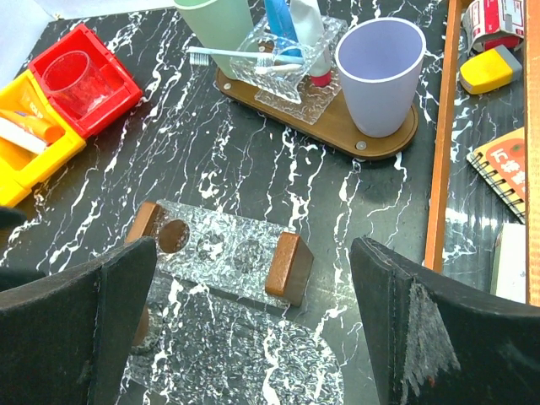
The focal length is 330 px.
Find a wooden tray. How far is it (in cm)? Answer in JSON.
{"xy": [336, 130], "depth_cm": 40.1}
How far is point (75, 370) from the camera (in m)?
0.084
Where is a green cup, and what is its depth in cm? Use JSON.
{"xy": [222, 23], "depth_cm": 38.7}
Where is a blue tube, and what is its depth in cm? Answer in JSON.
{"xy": [280, 21], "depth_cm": 37.0}
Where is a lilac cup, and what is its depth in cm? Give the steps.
Location: (380, 55)
Edge pixels: (360, 130), (389, 17)
Span in the image = √((389 - 360)² + (130 - 17)²) = 117 px
Actual span ≈ 11.1 cm
Depth = focal length × actual span / span in the image = 330 × 11.1 / 117 = 31.3 cm
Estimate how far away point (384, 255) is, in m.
0.116
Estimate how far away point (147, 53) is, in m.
0.619
